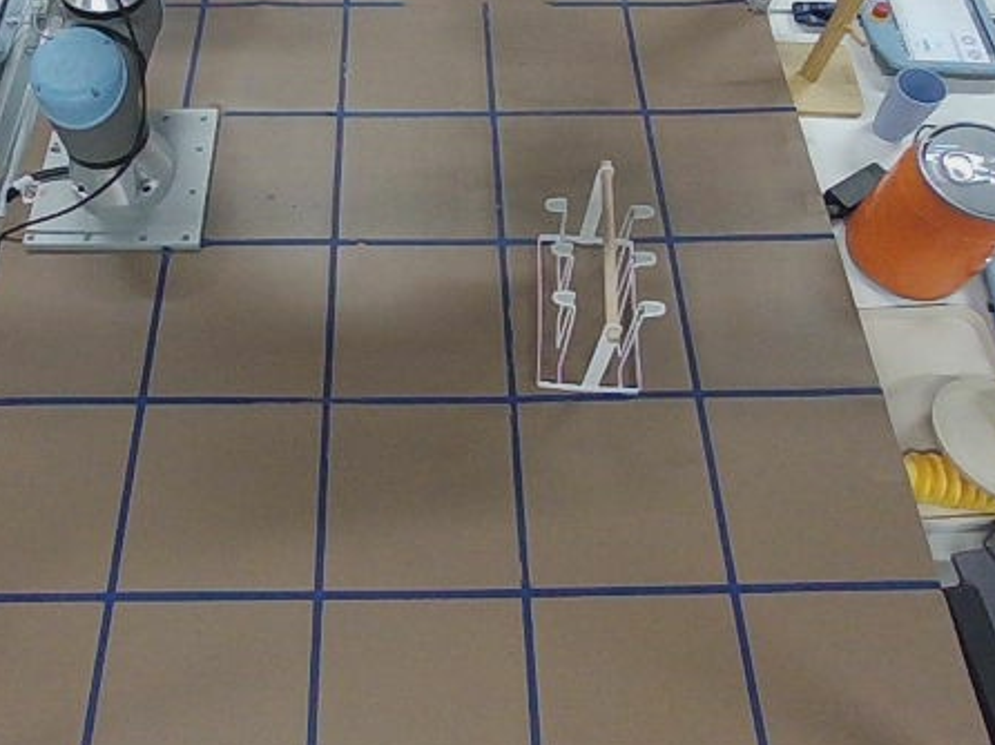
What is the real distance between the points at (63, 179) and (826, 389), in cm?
109.3
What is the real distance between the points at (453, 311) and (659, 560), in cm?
40.2
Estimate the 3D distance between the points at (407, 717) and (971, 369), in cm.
90.2
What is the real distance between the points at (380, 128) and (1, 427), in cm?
67.7
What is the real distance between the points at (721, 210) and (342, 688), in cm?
81.6
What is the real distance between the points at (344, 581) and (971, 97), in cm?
130.6
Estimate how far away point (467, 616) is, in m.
0.931
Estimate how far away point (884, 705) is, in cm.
88.4
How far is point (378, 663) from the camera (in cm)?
91.0
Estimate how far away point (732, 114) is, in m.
1.295
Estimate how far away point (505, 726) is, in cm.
87.6
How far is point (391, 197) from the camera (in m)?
1.219
